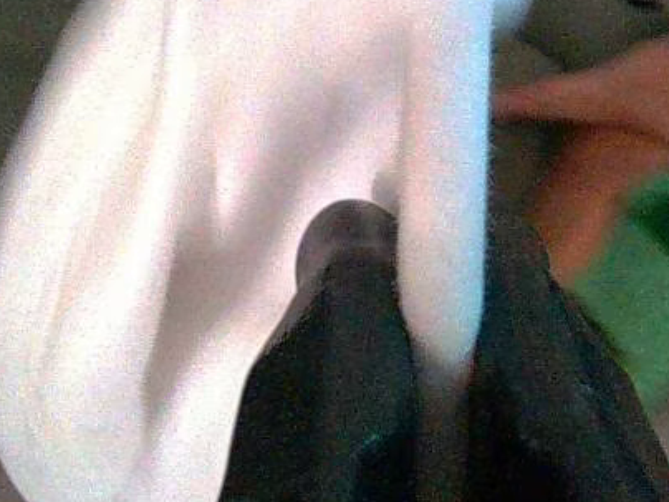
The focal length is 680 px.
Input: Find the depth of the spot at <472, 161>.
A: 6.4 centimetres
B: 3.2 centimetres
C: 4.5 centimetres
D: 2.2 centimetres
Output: A
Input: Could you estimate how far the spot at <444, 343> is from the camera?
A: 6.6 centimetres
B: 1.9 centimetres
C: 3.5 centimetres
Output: A
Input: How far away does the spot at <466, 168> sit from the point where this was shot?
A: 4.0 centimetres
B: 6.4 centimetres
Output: B
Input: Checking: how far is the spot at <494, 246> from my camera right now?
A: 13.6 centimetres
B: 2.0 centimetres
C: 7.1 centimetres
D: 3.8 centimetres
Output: C
